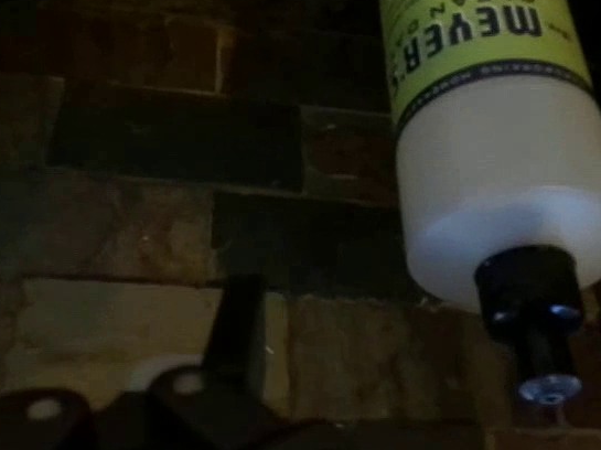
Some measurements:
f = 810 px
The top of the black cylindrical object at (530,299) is 21.6 cm above the work surface.
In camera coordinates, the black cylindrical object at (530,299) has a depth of 20.5 cm.
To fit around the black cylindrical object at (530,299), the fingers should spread 2.4 cm.
